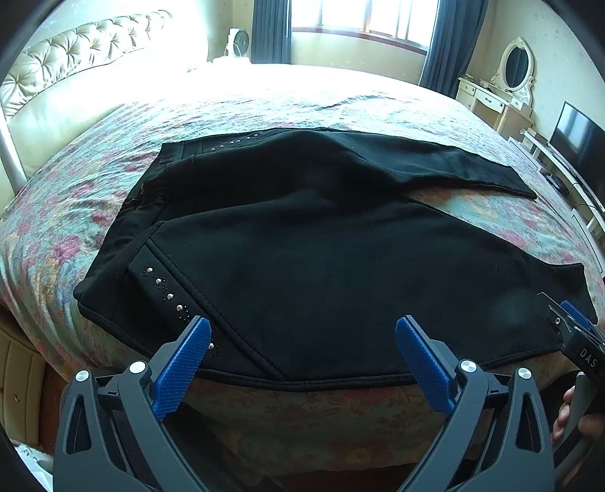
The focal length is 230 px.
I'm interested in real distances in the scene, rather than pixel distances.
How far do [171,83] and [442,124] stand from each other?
1.164m

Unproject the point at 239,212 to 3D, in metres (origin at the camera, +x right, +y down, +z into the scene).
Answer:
(-0.057, -0.037, 0.202)

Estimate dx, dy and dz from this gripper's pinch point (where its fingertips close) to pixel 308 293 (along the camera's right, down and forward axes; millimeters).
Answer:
(5, -5, 39)

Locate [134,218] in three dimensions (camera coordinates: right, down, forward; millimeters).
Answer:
(-185, -38, 204)

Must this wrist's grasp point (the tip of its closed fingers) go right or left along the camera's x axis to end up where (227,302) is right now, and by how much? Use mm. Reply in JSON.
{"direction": "left", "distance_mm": 52}

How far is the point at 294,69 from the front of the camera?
36.13 inches

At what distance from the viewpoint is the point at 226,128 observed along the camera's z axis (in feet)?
1.186

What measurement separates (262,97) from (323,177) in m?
0.432

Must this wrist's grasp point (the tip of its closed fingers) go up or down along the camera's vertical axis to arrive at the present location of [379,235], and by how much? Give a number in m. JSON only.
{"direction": "up", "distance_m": 0.051}

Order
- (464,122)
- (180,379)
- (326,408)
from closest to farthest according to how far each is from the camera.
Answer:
(180,379), (326,408), (464,122)

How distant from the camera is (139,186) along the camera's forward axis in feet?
0.805

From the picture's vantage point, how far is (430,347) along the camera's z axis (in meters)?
0.078

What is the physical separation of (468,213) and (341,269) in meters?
0.224

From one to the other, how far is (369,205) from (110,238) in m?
0.286

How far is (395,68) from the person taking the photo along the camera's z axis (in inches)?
84.09

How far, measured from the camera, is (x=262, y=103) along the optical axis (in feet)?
1.536

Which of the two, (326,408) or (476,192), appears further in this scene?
(476,192)

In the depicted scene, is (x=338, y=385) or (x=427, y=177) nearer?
(x=338, y=385)

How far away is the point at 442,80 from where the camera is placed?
194.3cm

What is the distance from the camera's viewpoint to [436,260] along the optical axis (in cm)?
18.9

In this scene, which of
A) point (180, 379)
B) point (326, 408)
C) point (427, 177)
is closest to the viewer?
point (180, 379)

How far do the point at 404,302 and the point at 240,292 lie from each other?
0.124 m

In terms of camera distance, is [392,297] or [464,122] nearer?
[392,297]

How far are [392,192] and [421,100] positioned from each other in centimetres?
85.9

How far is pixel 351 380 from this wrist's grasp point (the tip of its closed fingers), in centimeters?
5.8

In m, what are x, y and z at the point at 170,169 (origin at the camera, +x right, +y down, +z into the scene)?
(-0.152, -0.096, 0.223)

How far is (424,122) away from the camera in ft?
1.685
